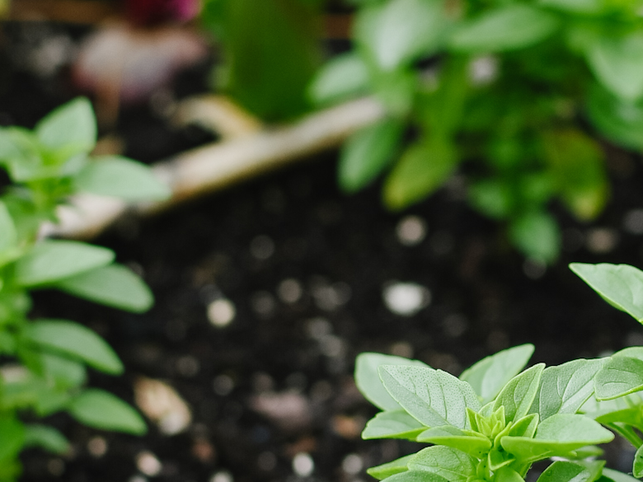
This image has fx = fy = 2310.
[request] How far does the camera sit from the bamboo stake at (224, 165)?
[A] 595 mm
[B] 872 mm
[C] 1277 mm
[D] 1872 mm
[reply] [B]
